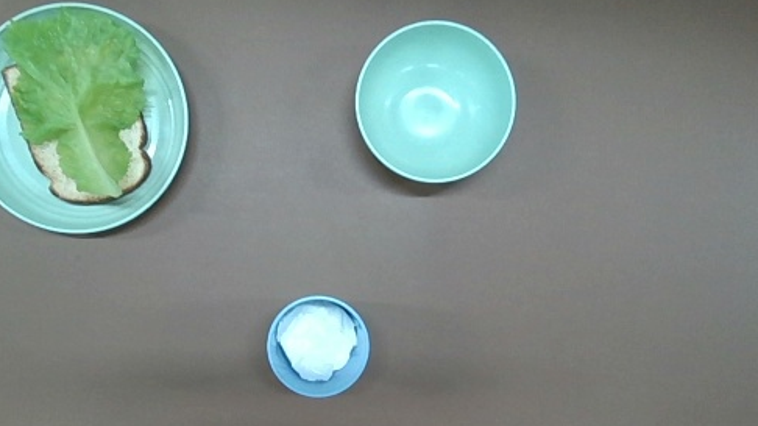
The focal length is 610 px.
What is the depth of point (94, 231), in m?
0.554
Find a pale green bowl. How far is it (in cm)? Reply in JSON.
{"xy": [437, 86], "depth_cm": 54.2}
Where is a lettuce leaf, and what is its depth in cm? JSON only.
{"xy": [80, 86], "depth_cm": 51.3}
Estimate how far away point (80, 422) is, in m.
0.568
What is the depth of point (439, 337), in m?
0.572
